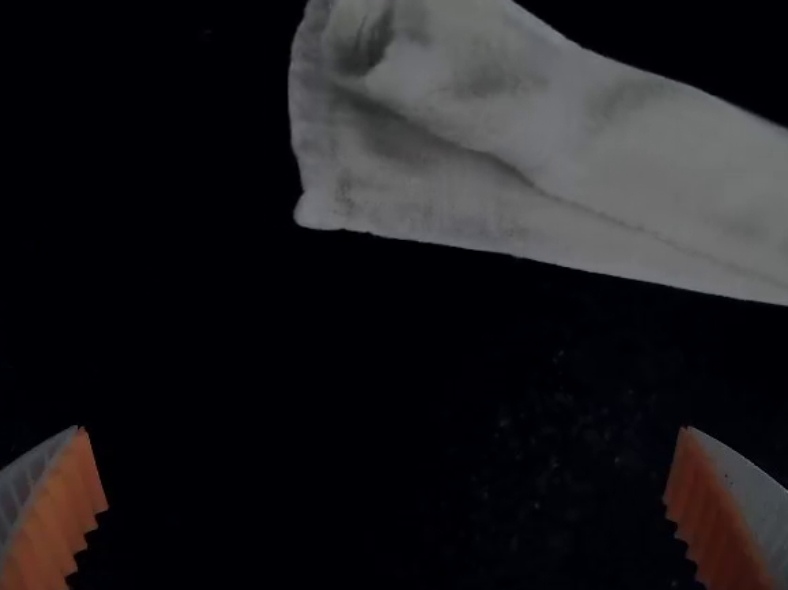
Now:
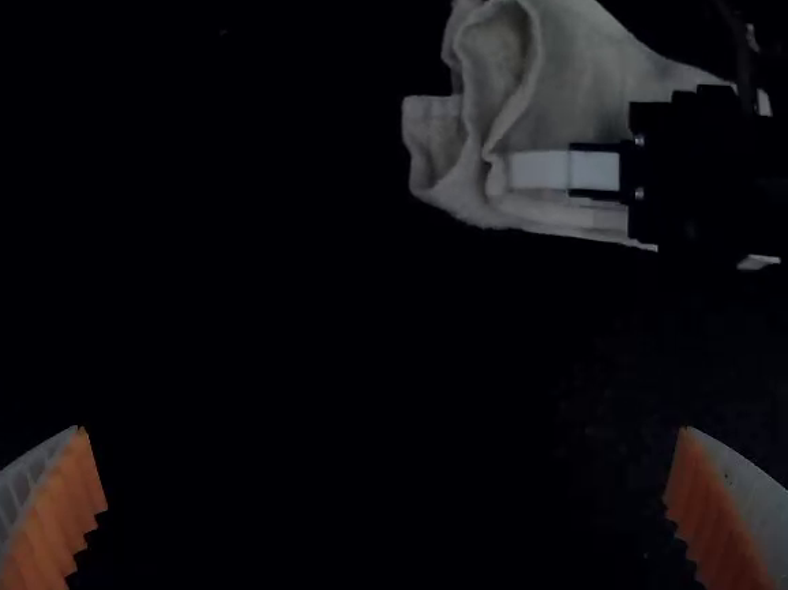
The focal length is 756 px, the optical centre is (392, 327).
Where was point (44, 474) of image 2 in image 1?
on the gripper
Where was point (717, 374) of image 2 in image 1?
[750, 389]
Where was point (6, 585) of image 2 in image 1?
on the gripper
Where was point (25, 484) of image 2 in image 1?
on the gripper
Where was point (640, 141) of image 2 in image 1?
moved
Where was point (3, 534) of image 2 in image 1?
on the gripper
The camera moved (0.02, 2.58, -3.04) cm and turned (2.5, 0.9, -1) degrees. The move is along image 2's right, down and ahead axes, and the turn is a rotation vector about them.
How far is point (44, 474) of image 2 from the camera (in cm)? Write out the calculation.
Same point in image 1: it moves with the camera, so can't triangulate
Depth ≈ 10.7 cm
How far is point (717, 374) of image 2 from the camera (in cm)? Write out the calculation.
Same point in image 1: (750, 389)
Lens distortion: too large to triangulate
Depth ≈ 39.0 cm
